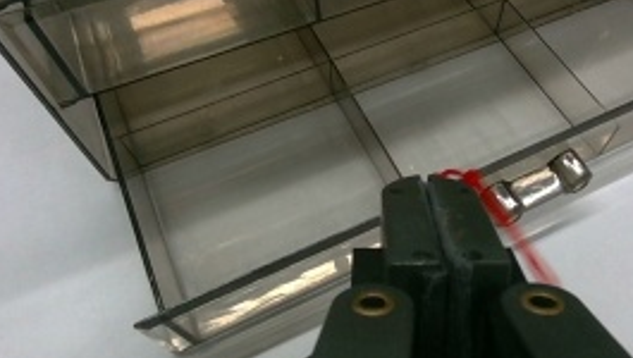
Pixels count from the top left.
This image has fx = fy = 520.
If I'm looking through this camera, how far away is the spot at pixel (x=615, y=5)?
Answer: about 211 millimeters
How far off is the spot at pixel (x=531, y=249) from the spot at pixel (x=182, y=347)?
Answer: about 108 millimeters
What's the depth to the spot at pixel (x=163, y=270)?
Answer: about 149 millimeters
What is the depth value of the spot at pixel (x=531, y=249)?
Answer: about 157 millimeters
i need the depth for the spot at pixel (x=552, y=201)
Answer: about 165 millimeters
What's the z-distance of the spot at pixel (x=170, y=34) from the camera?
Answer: about 150 millimeters
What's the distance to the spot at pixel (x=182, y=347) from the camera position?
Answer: about 149 millimeters
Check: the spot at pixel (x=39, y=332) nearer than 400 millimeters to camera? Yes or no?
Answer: yes
